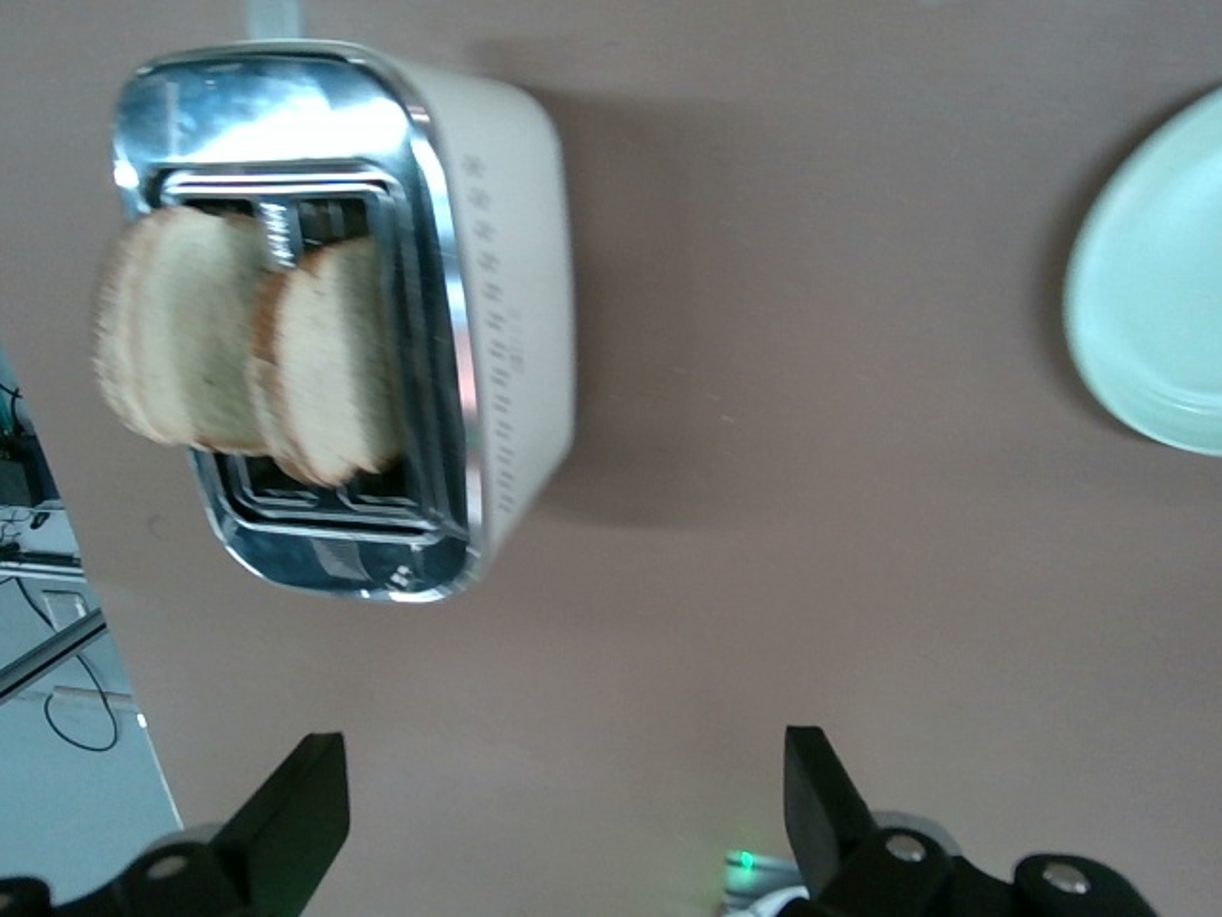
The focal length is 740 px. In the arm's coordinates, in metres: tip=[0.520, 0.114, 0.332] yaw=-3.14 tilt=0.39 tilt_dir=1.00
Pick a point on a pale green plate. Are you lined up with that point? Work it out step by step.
Pale green plate: at (1142, 287)
Spot straight below the gripper: (716, 350)
Error right in the picture ≈ 0.234 m
Error up in the picture ≈ 0.047 m
Picture right, in the arm's axes = (cos(yaw), sin(yaw)) = (cos(-3.14), sin(-3.14)) = (-1.000, -0.002)
Picture up, in the arm's axes = (-sin(yaw), cos(yaw)) = (0.002, -1.000)
Move = error right × picture right + error up × picture up = 0.234 × (-1.000, -0.002) + 0.047 × (0.002, -1.000) = (-0.234, -0.047) m
New position = tip + move = (0.520, 0.114) + (-0.234, -0.047) = (0.286, 0.067) m
Length of the move = √((-0.234)² + (-0.047)²) = 0.239 m
Lined up (within 0.02 m)? 0.239 ≥ 0.02, so no
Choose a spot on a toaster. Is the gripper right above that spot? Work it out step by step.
Toaster: at (333, 142)
Spot straight below the gripper: (716, 350)
Error right in the picture ≈ -0.135 m
Error up in the picture ≈ 0.126 m
Picture right, in the arm's axes = (cos(yaw), sin(yaw)) = (cos(-3.14), sin(-3.14)) = (-1.000, -0.002)
Picture up, in the arm's axes = (-sin(yaw), cos(yaw)) = (0.002, -1.000)
Move = error right × picture right + error up × picture up = -0.135 × (-1.000, -0.002) + 0.126 × (0.002, -1.000) = (0.135, -0.126) m
New position = tip + move = (0.520, 0.114) + (0.135, -0.126) = (0.655, -0.012) m
Length of the move = √(0.135² + (-0.126)²) = 0.185 m
Lined up (within 0.02 m)? 0.185 ≥ 0.02, so no
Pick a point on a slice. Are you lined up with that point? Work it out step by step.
Slice: at (319, 371)
Spot straight below the gripper: (716, 350)
Error right in the picture ≈ -0.143 m
Error up in the picture ≈ 0.040 m, after correcting for the viewing angle (in raw pixels, the point is below the landing spot)
Picture right, in the arm's axes = (cos(yaw), sin(yaw)) = (cos(-3.14), sin(-3.14)) = (-1.000, -0.002)
Picture up, in the arm's axes = (-sin(yaw), cos(yaw)) = (0.002, -1.000)
Move = error right × picture right + error up × picture up = -0.143 × (-1.000, -0.002) + 0.040 × (0.002, -1.000) = (0.143, -0.040) m
New position = tip + move = (0.520, 0.114) + (0.143, -0.040) = (0.663, 0.074) m
Length of the move = √(0.143² + (-0.040)²) = 0.148 m
Lined up (within 0.02 m)? 0.148 ≥ 0.02, so no
